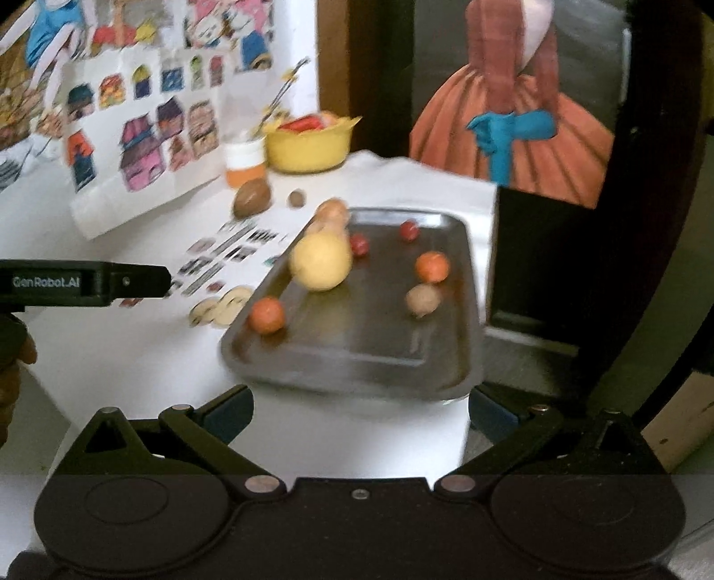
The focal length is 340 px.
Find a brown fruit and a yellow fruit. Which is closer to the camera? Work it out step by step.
Brown fruit: pixel (254, 198), depth ≈ 46.1 cm
Yellow fruit: pixel (321, 260), depth ≈ 29.7 cm
Depths: 29.7 < 46.1
Closer to the camera: yellow fruit
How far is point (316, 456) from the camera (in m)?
0.196
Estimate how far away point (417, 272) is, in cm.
33.1
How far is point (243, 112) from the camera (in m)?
0.569
